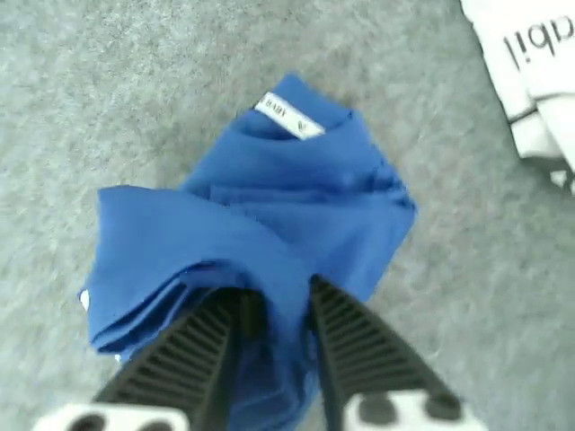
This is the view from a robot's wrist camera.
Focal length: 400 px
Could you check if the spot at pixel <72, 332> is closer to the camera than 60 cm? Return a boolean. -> True
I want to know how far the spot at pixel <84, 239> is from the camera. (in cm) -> 23.4
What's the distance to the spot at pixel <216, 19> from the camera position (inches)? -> 9.4
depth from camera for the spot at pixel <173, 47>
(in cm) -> 24.0
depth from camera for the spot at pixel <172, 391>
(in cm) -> 8.2
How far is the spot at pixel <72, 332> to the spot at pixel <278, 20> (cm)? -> 21.6
